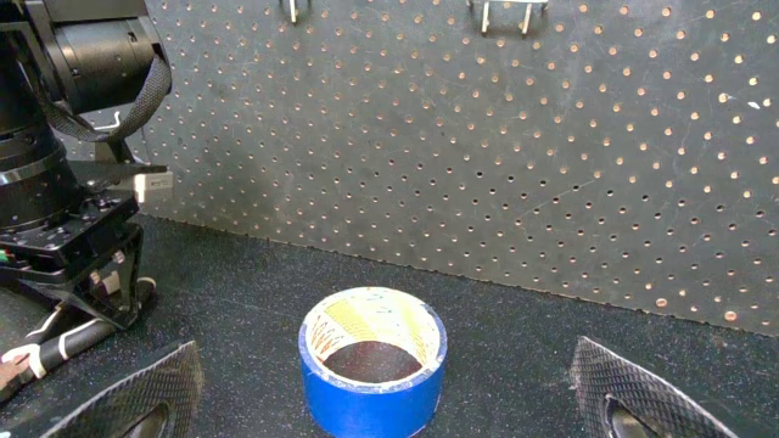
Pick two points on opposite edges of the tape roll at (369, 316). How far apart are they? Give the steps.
Physical span ~ 8.5 cm
Edge pixels: (302, 362), (444, 362)
Span in pixels = 444 - 302 = 142 px
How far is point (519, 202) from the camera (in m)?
0.337
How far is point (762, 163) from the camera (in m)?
0.276
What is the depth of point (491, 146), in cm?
32.5
